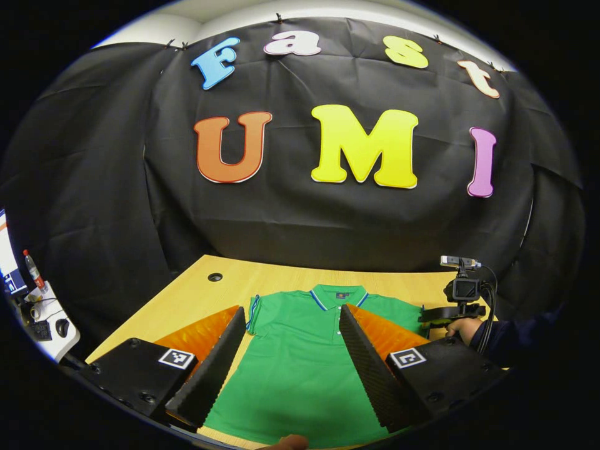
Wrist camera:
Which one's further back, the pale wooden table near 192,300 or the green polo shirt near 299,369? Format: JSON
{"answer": "pale wooden table"}

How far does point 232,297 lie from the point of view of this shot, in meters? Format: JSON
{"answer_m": 0.530}

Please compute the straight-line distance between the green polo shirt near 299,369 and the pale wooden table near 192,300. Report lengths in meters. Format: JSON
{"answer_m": 0.372}

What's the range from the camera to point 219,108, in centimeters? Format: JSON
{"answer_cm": 59.4}

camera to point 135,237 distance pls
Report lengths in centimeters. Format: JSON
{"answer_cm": 61.5}

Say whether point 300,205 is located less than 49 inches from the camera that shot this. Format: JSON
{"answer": true}

